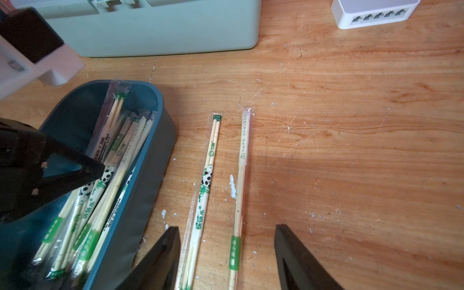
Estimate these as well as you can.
Work out how much the end effector should move sideways and vertically to point at the blue storage box @ 70,122.
(A) right: 9 in; up: 0 in (B) left: 9 in; up: 0 in

(B)

In gripper-forward terms, how far away is the blue storage box @ 70,122 from the tips?
(A) 3 in (B) 6 in

(B)

